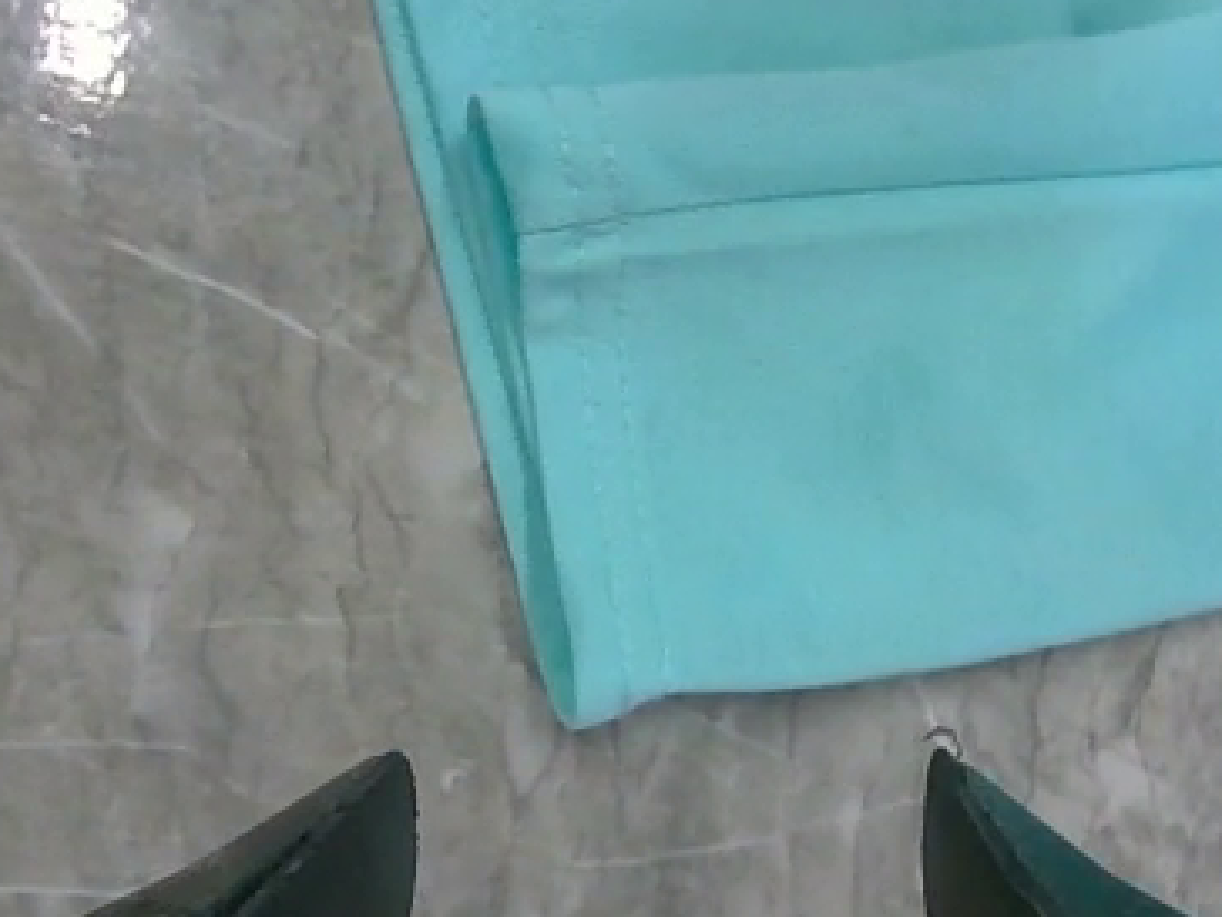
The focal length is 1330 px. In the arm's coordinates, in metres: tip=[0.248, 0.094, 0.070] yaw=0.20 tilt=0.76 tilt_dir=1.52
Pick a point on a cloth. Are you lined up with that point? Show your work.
Cloth: at (992, 240)
Going straight down, the gripper lands at: (599, 703)
Error right in the image ≈ 0.065 m
Error up in the image ≈ 0.070 m
Image right, in the arm's axes = (cos(yaw), sin(yaw)) = (cos(0.20), sin(0.20)) = (0.980, 0.199)
Image up, in the arm's axes = (-sin(yaw), cos(yaw)) = (-0.199, 0.980)
Move = error right × image right + error up × image up = 0.065 × (0.980, 0.199) + 0.070 × (-0.199, 0.980) = (0.050, 0.082) m
Goal = tip + move = (0.248, 0.094) + (0.050, 0.082) = (0.298, 0.176) m
Length of the move = √(0.050² + 0.082²) = 0.096 m
Lined up (within 0.02 m)? 0.096 ≥ 0.02, so no
